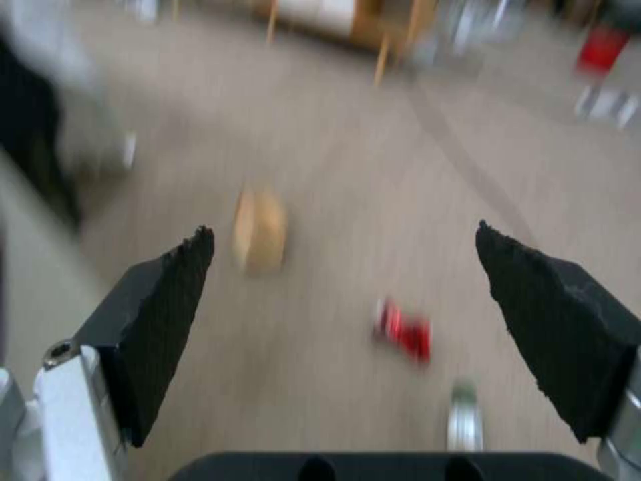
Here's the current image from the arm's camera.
Operator: how far away is the spot at x=236, y=316 from the camera in this shot
Tell me briefly.
Robot: Around 593 millimeters.
Operator: Does the spot at x=288, y=187 appear closer to the camera than the spot at x=199, y=95 in this picture?
Robot: yes
Operator: What is the range offset of the spot at x=119, y=38 behind the spot at x=294, y=345? Tell me briefly.
Robot: Something like 724 millimeters.
Operator: Judge whether the spot at x=358, y=122 lies more than 2000 millimeters away from the camera.
Robot: no
Operator: Along the viewing direction, how far away is the spot at x=485, y=75? Answer in a sentence.
Robot: The camera is 1338 millimeters from the spot at x=485, y=75.
Operator: If I drew a straight line from the spot at x=288, y=187 to the spot at x=294, y=345, how long would it be? Tell me briefly.
Robot: 347 millimeters or so.
